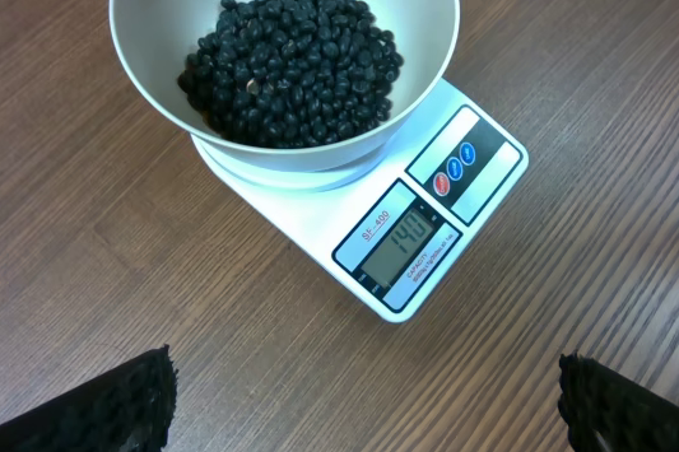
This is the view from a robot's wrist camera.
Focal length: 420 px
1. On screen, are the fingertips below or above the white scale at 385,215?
The fingertips appear below the white scale at 385,215 in the image.
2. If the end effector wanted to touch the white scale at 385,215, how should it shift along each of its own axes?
Go 0.006 m to the right, 0.036 m down and 0.168 m forward.
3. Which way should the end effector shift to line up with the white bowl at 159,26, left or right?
Left.
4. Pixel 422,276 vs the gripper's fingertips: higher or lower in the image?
In the image, pixel 422,276 appears higher than the gripper's fingertips.
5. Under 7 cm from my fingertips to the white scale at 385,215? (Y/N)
N
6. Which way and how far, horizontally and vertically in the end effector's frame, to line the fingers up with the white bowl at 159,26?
The sideways and vertical offset from the gripper's axis to the white bowl at 159,26 is 0.116 m to the left and 0.073 m up.
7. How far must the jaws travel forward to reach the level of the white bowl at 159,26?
The white bowl at 159,26: 0.175 m.
